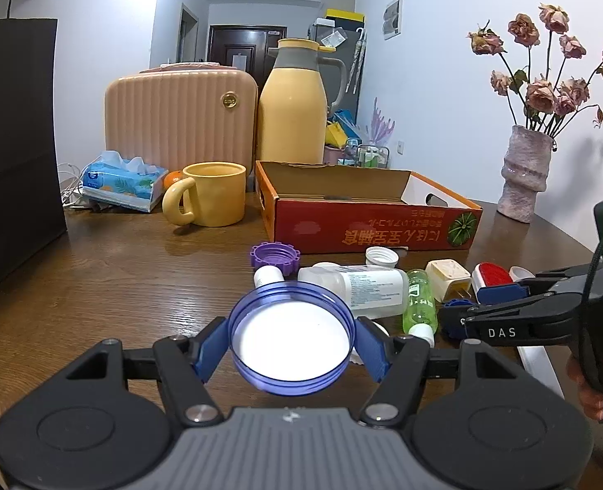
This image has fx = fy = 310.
Figure out the depth difference between the surface at (451, 29) and the closer surface at (247, 185)
[A] 0.88 m
[B] 0.59 m
[C] 1.31 m
=> B
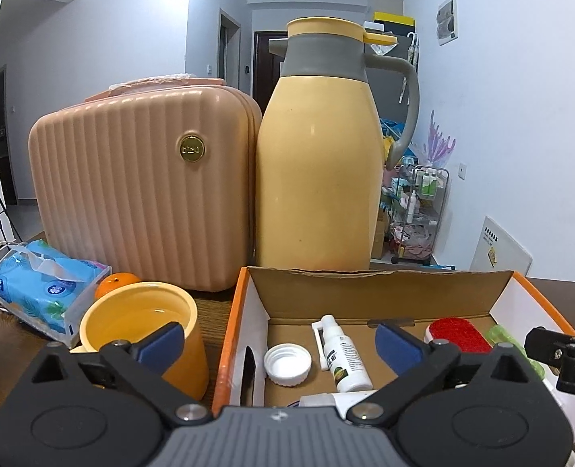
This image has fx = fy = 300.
Figure out the depth difference between the surface at (406, 59) and the closer surface at (127, 197)
[A] 2.02 m
[B] 0.98 m
=> A
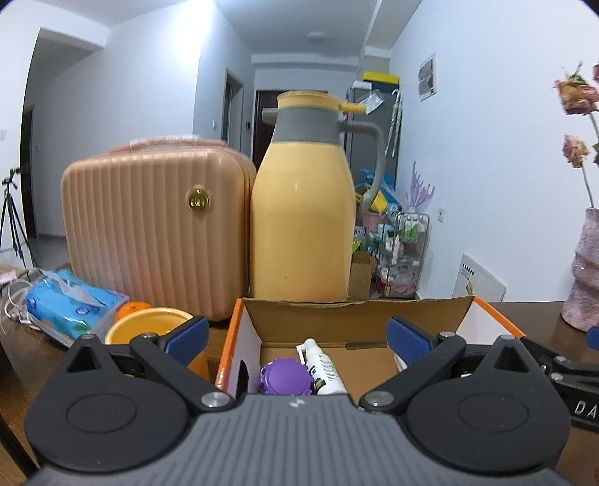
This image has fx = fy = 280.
Figure out the depth difference between the surface at (222, 61) and the closer surface at (146, 177)
[A] 1.21 m
[B] 2.35 m
=> B
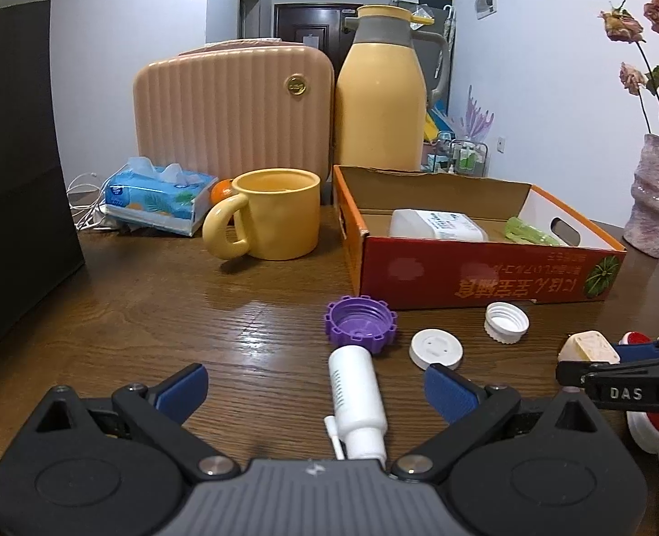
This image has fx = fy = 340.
Figure out the depth difference between the surface at (95, 118) and the closer surface at (564, 73)
[A] 2.27 m
[B] 1.37 m
[C] 0.83 m
[D] 0.50 m
=> B
